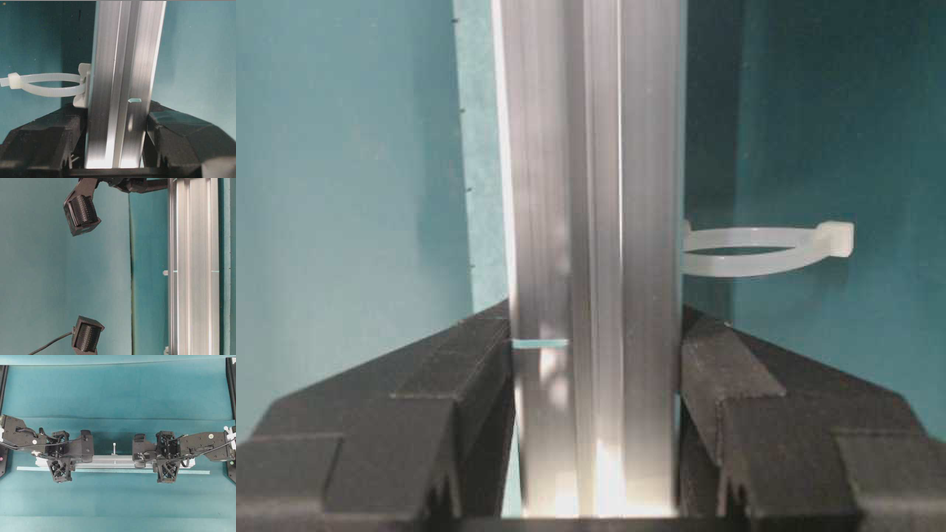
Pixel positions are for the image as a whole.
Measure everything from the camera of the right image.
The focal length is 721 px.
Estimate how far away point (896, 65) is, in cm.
17.3
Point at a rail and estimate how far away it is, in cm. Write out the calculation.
Location: (591, 133)
Edges: (508, 258), (679, 258)
Size in the image = 679 - 508 = 171 px
Physical size ≈ 2.8 cm
Depth = focal length · physical size / size in the image = 721 · 2.8 / 171 = 11.8 cm
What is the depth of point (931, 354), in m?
0.198
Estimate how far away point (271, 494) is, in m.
0.079
